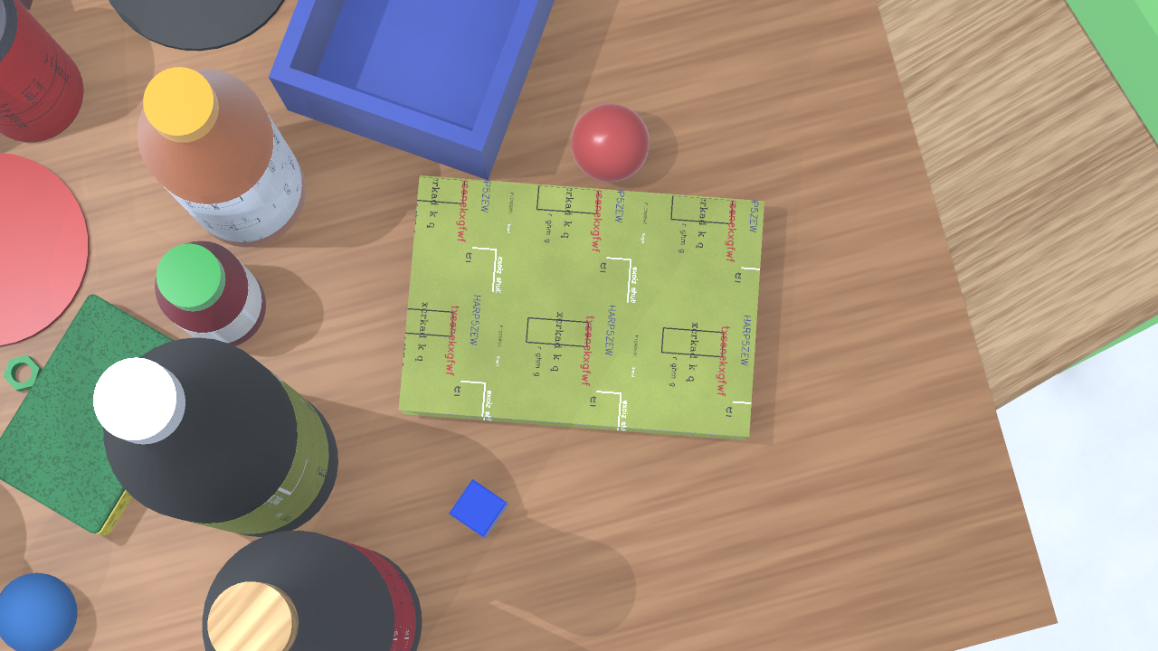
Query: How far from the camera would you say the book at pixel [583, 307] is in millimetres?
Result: 1030 millimeters.
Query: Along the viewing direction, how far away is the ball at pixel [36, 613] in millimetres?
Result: 990 millimeters.
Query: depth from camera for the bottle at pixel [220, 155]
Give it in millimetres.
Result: 908 millimeters.
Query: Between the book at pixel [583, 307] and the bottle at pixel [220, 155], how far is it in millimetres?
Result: 212 millimeters.
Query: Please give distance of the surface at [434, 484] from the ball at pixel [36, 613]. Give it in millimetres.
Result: 203 millimeters.
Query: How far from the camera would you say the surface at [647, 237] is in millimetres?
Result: 1035 millimeters.
